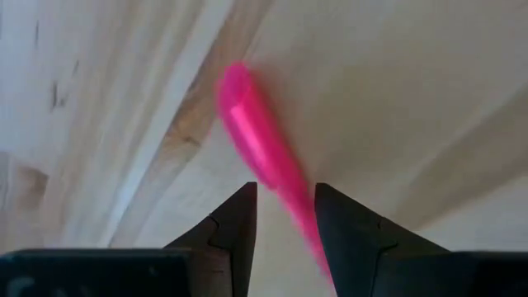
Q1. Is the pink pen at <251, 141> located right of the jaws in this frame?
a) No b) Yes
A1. a) No

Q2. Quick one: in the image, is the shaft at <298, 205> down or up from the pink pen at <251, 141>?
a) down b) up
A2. a) down

